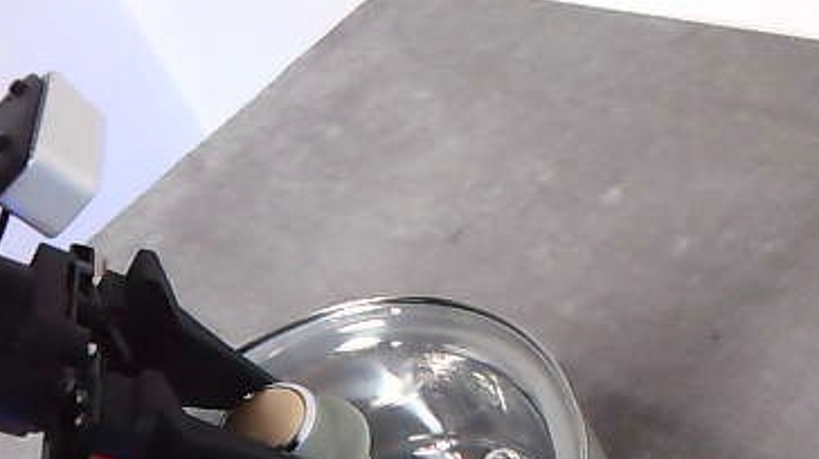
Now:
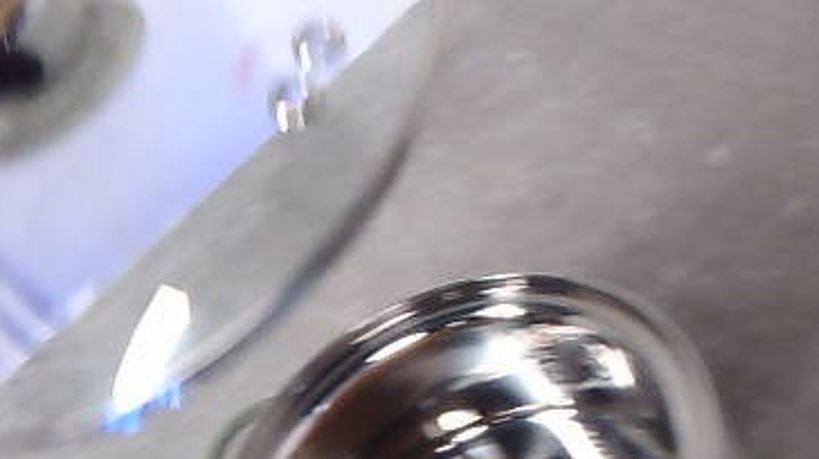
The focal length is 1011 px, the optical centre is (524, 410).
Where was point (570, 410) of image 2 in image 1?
[455, 440]
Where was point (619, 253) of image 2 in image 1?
[516, 288]
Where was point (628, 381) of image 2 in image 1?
[510, 407]
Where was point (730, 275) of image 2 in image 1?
[620, 310]
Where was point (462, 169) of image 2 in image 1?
[366, 204]
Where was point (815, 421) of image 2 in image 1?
[697, 450]
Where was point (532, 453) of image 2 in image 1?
out of view
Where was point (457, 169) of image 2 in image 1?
[361, 204]
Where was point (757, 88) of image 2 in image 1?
[649, 132]
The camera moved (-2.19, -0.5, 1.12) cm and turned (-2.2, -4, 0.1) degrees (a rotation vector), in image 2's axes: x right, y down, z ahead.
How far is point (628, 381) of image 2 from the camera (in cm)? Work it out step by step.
In image 1: (510, 407)
Lens distortion: small
With the camera's turn undone = (510, 407) rotated by (2.2, 4, -0.1) degrees = (581, 368)
Shift in x = 581 - 628 = -47 px
Pixels from centre = 581 - 524 = 57 px
Depth = (focal length · move right - pixels from centre · move ahead) / shift = (1011 · (-2.19) - 57 · 1.12) / (-47) = (-2214.09 - 63.84) / (-47) = -2277.93 / (-47) = 48.5 cm
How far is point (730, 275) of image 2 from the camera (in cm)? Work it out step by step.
In image 1: (620, 310)
Lens distortion: small
With the camera's turn undone = (620, 310) rotated by (2.2, 4, -0.1) degrees = (692, 269)
Shift in x = 692 - 730 = -38 px
Pixels from centre = 692 - 524 = 168 px
Depth = (focal length · move right - pixels from centre · move ahead) / shift = (1011 · (-2.19) - 168 · 1.12) / (-38) = (-2214.09 - 188.16) / (-38) = -2402.25 / (-38) = 63.2 cm
